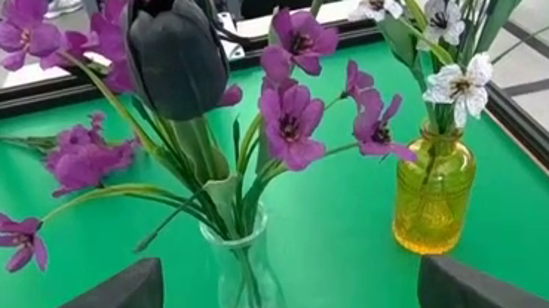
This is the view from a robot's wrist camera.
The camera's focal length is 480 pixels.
<question>Would a hand coming straight in from the right edge of the frame pass the dark bloom located at [174, 58]'s horizontal position before reaching the yellow vase located at [432, 203]'s?</question>
<answer>no</answer>
<question>If the two objects switched spots, which would shift right in the camera's view, the dark bloom located at [174, 58] or the yellow vase located at [432, 203]?</question>
<answer>the dark bloom</answer>
<question>If the image is revealed gradually from the bottom up, which of the yellow vase located at [432, 203] or the dark bloom located at [174, 58] appears last?</question>
<answer>the dark bloom</answer>
<question>Turn the image upside down: which of the yellow vase located at [432, 203] or the dark bloom located at [174, 58] would now appear higher?</question>
<answer>the yellow vase</answer>
